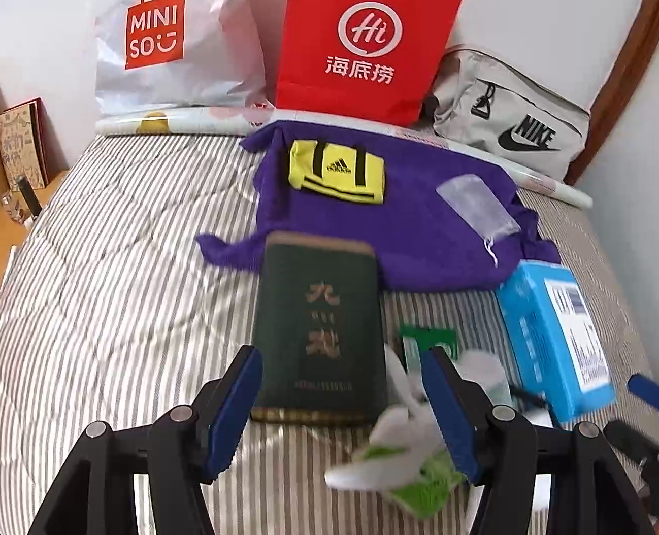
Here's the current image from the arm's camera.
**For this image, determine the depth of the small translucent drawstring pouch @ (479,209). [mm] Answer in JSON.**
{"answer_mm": 359}

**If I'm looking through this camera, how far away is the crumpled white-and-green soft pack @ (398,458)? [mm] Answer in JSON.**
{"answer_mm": 167}

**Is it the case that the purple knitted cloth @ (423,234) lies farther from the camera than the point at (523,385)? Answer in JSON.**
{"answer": true}

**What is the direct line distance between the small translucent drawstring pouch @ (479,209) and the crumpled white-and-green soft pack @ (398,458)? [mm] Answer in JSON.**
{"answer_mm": 311}

